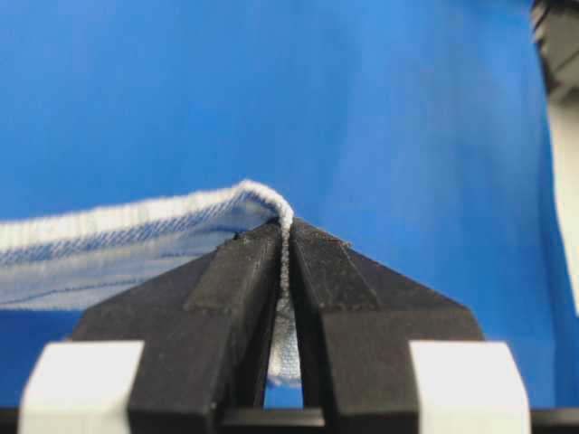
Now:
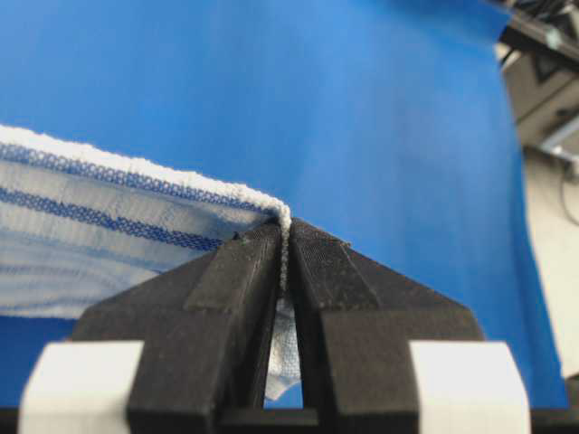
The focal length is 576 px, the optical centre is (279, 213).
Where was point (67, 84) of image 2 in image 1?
[125, 95]
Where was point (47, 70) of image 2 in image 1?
[107, 82]
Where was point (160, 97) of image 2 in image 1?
[208, 98]
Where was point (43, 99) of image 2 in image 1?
[106, 111]
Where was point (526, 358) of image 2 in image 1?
[556, 323]
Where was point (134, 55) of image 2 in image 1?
[182, 60]
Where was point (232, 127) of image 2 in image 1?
[274, 121]
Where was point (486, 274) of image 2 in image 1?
[518, 245]
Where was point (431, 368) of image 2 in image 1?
on the gripper
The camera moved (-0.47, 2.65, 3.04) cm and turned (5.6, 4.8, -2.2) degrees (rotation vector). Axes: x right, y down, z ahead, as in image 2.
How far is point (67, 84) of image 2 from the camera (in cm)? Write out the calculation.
Match in image 1: (125, 95)
Lens distortion: small
With the camera's turn undone = (125, 95) rotated by (-5.6, -4.8, 2.2) degrees = (79, 144)
Parallax in y = 144 − 84 = 60 px
Pixels from centre = 144 − 213 = -69 px
Depth = (focal length × move down − pixels from centre × move ahead) ÷ parallax = (576 × 2.65 − (-69) × 3.04) ÷ 60 = (1526.4 − (-209.76)) ÷ 60 = 1736.16 ÷ 60 = 28.9 cm
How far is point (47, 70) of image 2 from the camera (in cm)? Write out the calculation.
Match in image 1: (107, 82)
Lens distortion: small
With the camera's turn undone = (107, 82) rotated by (-5.6, -4.8, 2.2) degrees = (61, 130)
Parallax in y = 130 − 70 = 60 px
Pixels from centre = 130 − 213 = -83 px
Depth = (focal length × move down − pixels from centre × move ahead) ÷ parallax = (576 × 2.65 − (-83) × 3.04) ÷ 60 = (1526.4 − (-252.32)) ÷ 60 = 1778.72 ÷ 60 = 29.6 cm
